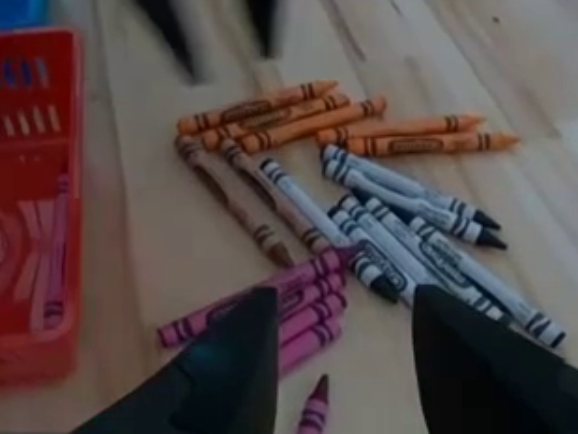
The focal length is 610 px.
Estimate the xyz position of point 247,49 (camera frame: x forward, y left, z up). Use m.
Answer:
(0.352, 0.024, 0.097)

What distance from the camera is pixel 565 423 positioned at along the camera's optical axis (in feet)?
0.199

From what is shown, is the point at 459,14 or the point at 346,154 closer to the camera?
the point at 346,154

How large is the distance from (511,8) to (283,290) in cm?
27.1

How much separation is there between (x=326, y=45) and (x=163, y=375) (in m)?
0.314

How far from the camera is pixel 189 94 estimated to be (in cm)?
32.5

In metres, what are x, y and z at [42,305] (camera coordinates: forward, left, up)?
(0.241, 0.098, -0.035)

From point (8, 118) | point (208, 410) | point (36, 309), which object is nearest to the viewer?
point (208, 410)

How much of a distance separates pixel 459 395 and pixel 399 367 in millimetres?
157

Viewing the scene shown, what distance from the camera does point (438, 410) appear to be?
0.301 feet

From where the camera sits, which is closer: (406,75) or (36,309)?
(36,309)

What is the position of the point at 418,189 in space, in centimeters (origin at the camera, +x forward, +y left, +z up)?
(28.4, -6.0, 1.3)

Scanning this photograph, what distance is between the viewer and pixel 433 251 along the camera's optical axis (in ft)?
0.870

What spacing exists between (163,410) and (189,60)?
0.538ft

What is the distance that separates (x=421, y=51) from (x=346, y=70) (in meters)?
0.051

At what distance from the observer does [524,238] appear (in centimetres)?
28.1

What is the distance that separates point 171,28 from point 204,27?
171mm

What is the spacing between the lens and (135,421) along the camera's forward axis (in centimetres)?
6.1

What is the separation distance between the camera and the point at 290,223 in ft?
0.899

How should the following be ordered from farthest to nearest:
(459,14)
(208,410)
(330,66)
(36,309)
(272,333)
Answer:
(459,14)
(330,66)
(36,309)
(272,333)
(208,410)

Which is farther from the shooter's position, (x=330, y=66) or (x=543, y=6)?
(x=543, y=6)

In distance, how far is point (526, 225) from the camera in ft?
0.937

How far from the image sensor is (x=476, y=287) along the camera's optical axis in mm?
259
